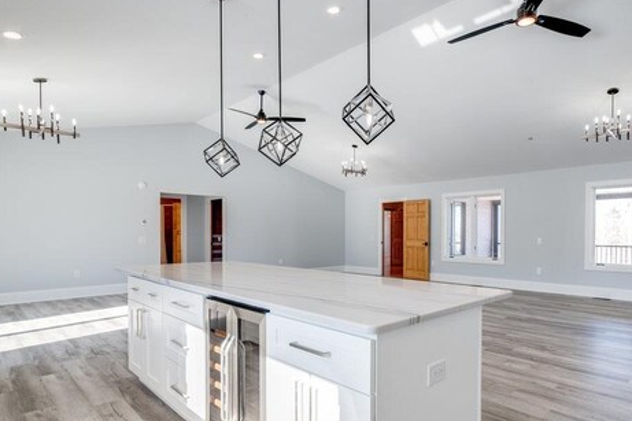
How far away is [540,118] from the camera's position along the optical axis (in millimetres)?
5974

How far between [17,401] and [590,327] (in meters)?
5.71

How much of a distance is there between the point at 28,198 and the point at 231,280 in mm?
6258

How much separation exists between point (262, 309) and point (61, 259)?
6.95m

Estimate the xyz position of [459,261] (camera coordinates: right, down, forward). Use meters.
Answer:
(3.16, 1.11, 9.11)

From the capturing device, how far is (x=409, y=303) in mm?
1712

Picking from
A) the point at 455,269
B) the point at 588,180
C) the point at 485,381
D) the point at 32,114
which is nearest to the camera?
the point at 485,381

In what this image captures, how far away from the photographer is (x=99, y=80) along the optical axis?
198 inches

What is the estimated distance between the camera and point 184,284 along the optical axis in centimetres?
256

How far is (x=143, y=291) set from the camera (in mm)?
3264

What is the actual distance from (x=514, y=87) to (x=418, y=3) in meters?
2.24

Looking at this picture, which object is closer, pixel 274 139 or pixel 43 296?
pixel 274 139

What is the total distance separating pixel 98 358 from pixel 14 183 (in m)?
4.44

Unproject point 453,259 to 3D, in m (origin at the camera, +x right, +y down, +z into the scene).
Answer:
(3.04, 1.09, 9.22)

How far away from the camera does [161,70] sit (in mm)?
4952

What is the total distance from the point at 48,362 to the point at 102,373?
0.75 meters

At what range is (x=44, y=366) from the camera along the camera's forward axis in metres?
3.99

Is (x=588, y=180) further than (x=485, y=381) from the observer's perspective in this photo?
Yes

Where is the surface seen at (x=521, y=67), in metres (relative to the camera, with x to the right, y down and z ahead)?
(2.41, -1.66, 4.94)

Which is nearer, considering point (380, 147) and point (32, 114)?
point (32, 114)

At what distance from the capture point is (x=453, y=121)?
21.8 ft

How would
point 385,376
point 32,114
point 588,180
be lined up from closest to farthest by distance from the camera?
point 385,376, point 32,114, point 588,180

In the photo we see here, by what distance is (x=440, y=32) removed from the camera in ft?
15.5
